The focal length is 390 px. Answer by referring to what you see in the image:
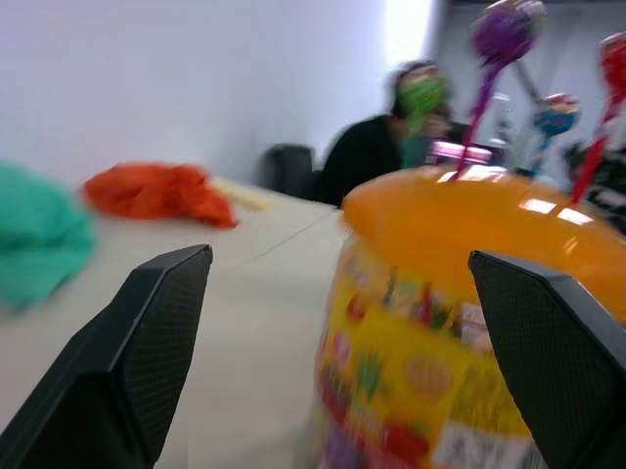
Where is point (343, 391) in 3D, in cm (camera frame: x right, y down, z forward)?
(1.4, 7.1, 17.4)

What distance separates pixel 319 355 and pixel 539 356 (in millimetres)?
137

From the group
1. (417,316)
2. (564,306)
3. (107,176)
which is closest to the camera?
(564,306)

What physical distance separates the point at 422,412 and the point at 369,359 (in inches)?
1.13

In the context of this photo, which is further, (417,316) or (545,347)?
(417,316)

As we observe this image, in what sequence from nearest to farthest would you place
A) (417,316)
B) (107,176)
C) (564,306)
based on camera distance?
(564,306), (417,316), (107,176)

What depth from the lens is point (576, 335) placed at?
0.207ft

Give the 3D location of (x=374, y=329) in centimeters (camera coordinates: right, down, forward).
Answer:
(2.6, 4.0, 16.2)

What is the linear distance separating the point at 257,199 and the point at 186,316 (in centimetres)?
77.7

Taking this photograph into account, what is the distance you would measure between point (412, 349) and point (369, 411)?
0.119 feet

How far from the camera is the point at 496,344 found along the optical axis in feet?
0.29

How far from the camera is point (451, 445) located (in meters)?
0.15

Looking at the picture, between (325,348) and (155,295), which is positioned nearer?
(155,295)

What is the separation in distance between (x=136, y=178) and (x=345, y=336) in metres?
0.58

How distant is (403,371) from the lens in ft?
0.51

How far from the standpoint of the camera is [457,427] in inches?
5.84

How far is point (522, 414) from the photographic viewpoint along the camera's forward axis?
0.08m

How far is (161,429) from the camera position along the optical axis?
70 mm

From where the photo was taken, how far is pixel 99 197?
63.7 centimetres

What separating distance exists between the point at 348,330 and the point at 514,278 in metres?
0.10

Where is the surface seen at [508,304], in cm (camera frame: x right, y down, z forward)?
(4.2, 1.5, 8.3)

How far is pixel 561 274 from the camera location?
2.98 inches

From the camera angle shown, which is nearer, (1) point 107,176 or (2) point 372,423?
(2) point 372,423
